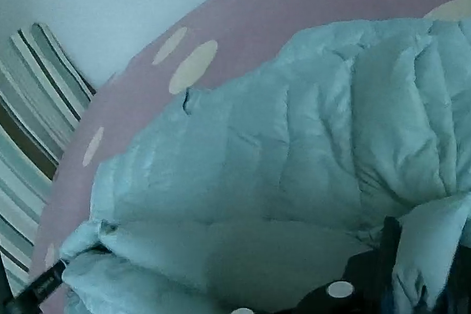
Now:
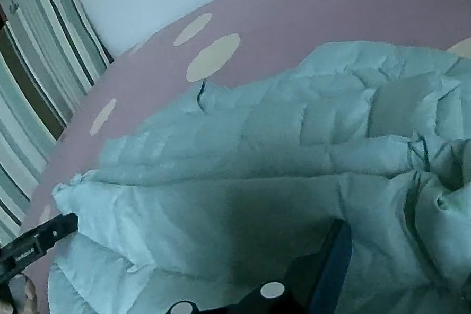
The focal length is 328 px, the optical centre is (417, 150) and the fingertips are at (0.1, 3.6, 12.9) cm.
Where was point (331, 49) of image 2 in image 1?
[308, 35]
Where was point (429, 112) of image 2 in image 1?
[407, 67]
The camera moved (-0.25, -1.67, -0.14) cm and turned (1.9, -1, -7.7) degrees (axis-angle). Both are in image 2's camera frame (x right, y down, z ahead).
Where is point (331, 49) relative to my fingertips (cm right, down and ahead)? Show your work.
Same point in image 1: (308, 35)
Lens distortion: too large to triangulate
Depth by eye ≈ 26.2 cm
Right of the camera ≈ -7.3 cm
Down from the camera ≈ -8.6 cm
From the fingertips = (right, down, depth) − fingertips = (-7.3, -8.6, 26.2) − (0.1, 3.6, 12.9) = (-7.4, -12.2, 13.3) cm
Between the fingers? no
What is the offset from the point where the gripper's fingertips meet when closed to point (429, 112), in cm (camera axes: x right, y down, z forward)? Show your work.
Same point in image 1: (407, 67)
Lens distortion: small
Corrected for the turn = (407, 67) rotated by (-1.9, 1, 7.7) degrees = (423, 78)
Disparity in y = 78 − 112 = -34 px
Pixels from centre = 78 − 150 = -72 px
Depth = (focal length × move down − pixels from centre × move ahead) ÷ disparity = (328 × (-1.67) − (-72) × (-0.14)) ÷ (-34) = (-547.76 − 10.08) ÷ (-34) = -557.84 ÷ (-34) = 16.4 cm
Right of the camera = (x − centre x) × depth ÷ focal length = (429 − 417) × 16.4 ÷ 328 = 0.6 cm
Down from the camera = (y − centre y) × depth ÷ focal length = (112 − 150) × 16.4 ÷ 328 = -1.9 cm
From the fingertips = (right, down, depth) − fingertips = (0.6, -1.9, 16.4) − (0.1, 3.6, 12.9) = (0.5, -5.5, 3.5) cm
Between the fingers? no
